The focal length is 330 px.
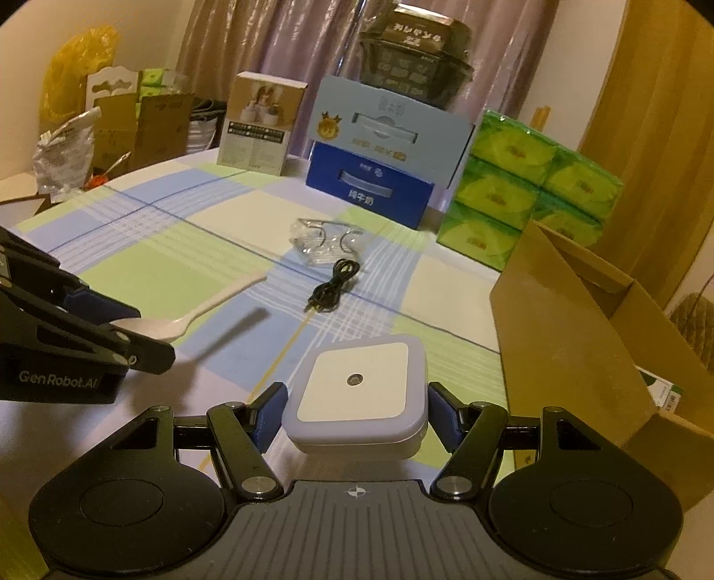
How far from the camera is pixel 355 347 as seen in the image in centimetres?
15.3

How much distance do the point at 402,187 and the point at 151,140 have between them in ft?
3.38

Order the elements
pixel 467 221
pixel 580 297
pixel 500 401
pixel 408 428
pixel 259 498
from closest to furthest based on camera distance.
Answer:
pixel 259 498
pixel 408 428
pixel 580 297
pixel 500 401
pixel 467 221

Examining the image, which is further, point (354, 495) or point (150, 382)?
point (150, 382)

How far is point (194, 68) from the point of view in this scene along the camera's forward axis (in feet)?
4.45

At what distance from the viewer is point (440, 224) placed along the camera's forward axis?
63.7cm

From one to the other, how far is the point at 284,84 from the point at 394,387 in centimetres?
57.2

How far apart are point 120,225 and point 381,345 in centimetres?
36.3

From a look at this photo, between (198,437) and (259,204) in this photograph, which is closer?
(198,437)

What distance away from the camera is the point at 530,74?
3.397 ft

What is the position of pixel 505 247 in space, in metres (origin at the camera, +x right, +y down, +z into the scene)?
(0.249, -0.102, 0.512)

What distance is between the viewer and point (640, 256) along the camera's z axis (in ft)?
2.03

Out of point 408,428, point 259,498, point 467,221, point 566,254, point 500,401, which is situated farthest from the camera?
point 467,221

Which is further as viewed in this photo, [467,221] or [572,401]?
[467,221]

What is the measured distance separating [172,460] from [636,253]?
95.8 cm

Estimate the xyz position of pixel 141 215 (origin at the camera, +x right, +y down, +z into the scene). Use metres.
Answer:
(-0.275, -0.120, 0.353)

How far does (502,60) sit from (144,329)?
1.58 meters

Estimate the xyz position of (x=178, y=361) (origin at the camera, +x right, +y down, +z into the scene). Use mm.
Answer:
(-128, 38, 214)

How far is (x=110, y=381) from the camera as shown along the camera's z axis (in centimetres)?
9.4

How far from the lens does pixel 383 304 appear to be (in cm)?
35.5

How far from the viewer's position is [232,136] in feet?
1.73

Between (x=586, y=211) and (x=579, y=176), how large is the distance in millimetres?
58

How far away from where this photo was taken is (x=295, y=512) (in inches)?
1.96
